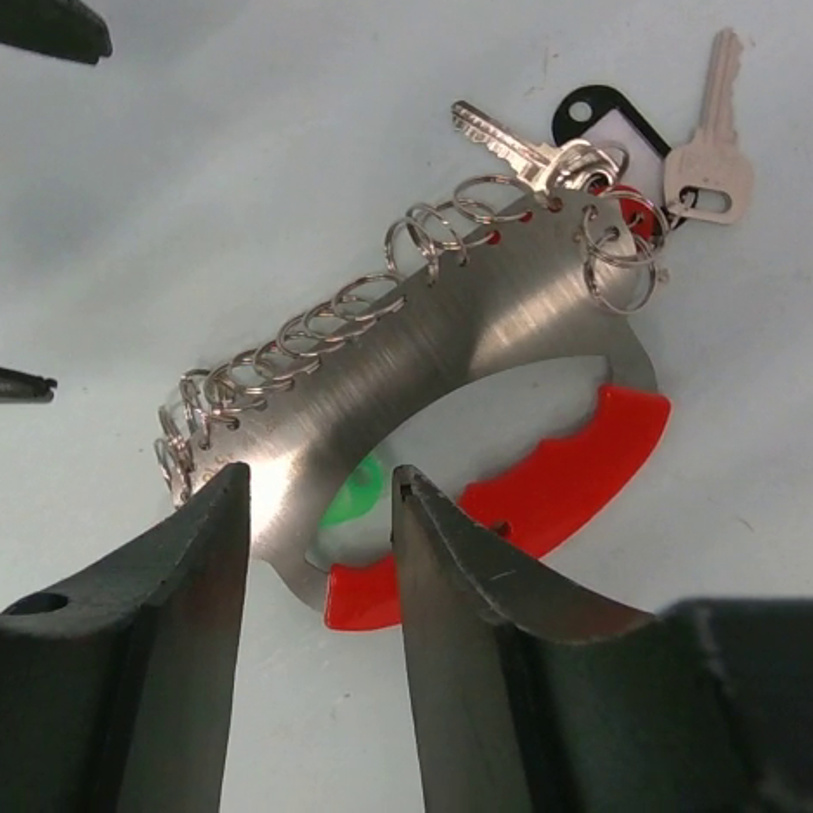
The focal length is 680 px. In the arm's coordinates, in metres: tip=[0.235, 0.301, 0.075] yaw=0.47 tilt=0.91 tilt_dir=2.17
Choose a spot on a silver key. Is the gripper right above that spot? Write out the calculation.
Silver key: at (708, 163)
Spot straight below the gripper: (353, 457)
Gap right in the picture ≈ 0.101 m
Gap up in the picture ≈ 0.082 m
Picture right, in the arm's axes = (cos(yaw), sin(yaw)) = (cos(0.47), sin(0.47)) = (0.892, 0.453)
Picture up, in the arm's axes = (-sin(yaw), cos(yaw)) = (-0.453, 0.892)
Move = gap right · picture right + gap up · picture up = 0.101 · (0.892, 0.453) + 0.082 · (-0.453, 0.892) = (0.053, 0.119) m
New position = tip + move = (0.235, 0.301) + (0.053, 0.119) = (0.288, 0.420) m
Length of the move = √(0.053² + 0.119²) = 0.130 m
Lined up (within 0.02 m)? 0.130 ≥ 0.02, so no
